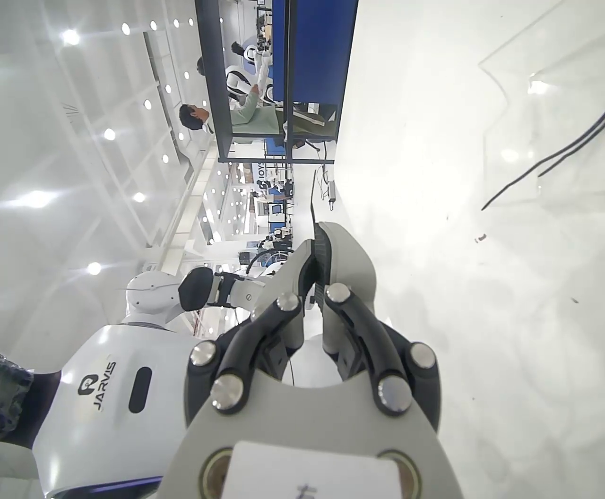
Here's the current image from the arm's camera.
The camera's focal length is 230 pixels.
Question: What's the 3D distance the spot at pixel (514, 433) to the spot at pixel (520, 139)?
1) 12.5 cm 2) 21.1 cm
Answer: 2

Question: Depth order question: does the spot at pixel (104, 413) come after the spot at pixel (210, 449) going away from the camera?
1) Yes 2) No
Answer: 1

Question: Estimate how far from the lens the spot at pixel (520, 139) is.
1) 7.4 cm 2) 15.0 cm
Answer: 2

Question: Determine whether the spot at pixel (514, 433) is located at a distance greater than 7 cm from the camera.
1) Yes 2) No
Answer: 1

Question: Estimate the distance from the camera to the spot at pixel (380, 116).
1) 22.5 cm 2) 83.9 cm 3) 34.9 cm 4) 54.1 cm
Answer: 3

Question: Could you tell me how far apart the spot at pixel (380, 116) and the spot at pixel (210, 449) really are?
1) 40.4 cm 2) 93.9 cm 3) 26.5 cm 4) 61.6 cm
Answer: 1

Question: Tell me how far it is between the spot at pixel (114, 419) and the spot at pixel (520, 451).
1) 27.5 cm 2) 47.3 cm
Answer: 2

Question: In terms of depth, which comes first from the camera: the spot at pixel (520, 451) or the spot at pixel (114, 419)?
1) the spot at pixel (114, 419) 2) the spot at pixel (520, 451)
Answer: 2

